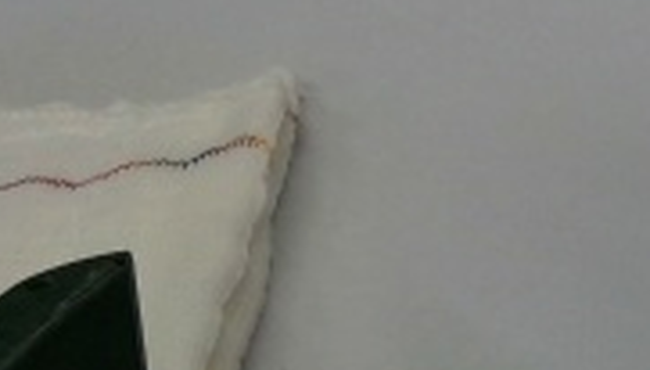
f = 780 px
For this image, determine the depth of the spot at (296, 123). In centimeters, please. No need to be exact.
I'd estimate 23 centimeters.
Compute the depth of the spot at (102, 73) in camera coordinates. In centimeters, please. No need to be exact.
The camera is 29 centimeters from the spot at (102, 73).
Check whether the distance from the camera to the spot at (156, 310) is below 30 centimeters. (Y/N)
Y
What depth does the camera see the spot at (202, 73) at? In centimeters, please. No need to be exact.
27 centimeters or so.
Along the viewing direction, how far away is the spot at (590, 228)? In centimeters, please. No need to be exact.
Approximately 17 centimeters.
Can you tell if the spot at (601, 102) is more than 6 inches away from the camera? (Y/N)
Y
